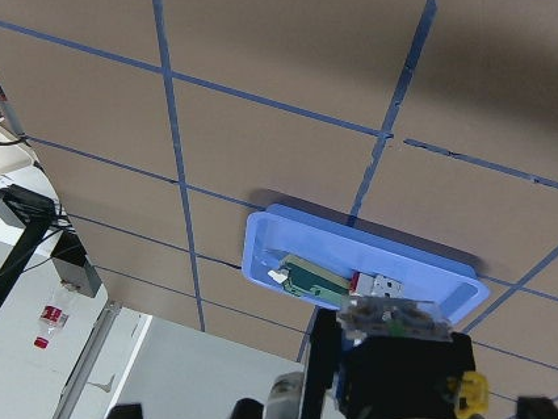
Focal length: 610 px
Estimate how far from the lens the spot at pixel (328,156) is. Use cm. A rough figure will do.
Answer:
69 cm.
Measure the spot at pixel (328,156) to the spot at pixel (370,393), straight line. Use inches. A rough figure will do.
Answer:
19 in.
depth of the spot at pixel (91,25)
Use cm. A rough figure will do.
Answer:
61 cm.
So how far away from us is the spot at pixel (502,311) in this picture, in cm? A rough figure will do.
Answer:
90 cm.
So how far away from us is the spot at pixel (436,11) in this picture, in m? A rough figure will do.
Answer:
0.47 m.
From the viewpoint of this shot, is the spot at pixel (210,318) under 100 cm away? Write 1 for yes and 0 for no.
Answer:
0
